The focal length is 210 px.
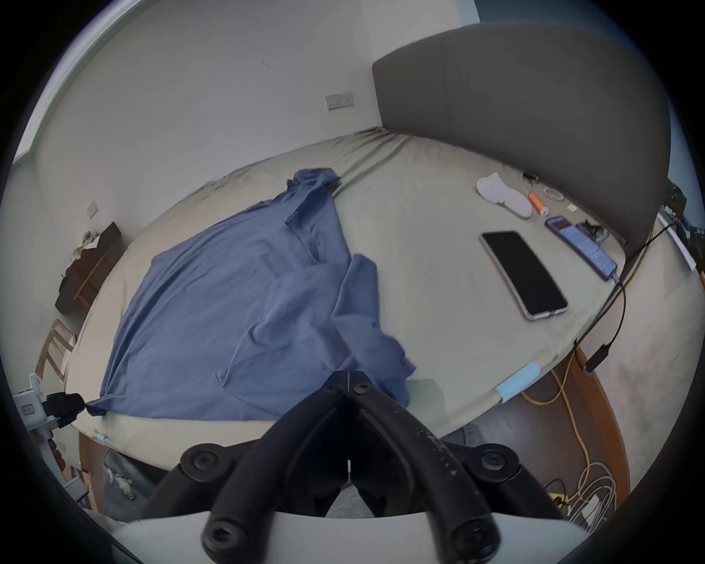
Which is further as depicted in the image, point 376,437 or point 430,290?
point 430,290

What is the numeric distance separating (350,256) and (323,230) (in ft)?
0.28

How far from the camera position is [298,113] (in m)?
1.01

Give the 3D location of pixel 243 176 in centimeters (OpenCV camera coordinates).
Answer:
(-57.4, -55.8, 91.5)

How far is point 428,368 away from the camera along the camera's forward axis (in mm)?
172

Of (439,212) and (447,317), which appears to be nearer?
(447,317)

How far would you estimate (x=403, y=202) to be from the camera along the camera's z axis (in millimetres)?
379

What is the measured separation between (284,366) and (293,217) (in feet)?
0.93

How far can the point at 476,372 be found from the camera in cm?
15.6

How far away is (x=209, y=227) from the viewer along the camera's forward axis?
1.669ft

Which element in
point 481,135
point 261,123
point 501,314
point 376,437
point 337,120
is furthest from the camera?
point 337,120

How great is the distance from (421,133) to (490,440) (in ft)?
3.67

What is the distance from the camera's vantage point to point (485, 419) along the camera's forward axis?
12.7 centimetres

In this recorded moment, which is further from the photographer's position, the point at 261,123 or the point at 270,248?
the point at 261,123

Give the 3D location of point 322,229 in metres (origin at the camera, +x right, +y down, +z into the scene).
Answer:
(-0.052, -0.091, 0.348)

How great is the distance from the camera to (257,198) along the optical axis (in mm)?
576

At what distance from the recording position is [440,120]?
63.8 cm

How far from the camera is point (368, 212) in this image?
14.69 inches

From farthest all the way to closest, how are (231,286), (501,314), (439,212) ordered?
(439,212), (231,286), (501,314)

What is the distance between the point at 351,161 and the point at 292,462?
0.76 meters

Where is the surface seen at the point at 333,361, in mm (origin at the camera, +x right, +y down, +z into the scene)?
(-18, 72, 181)

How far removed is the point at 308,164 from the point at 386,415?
33.95 inches

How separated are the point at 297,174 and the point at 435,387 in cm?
58.8
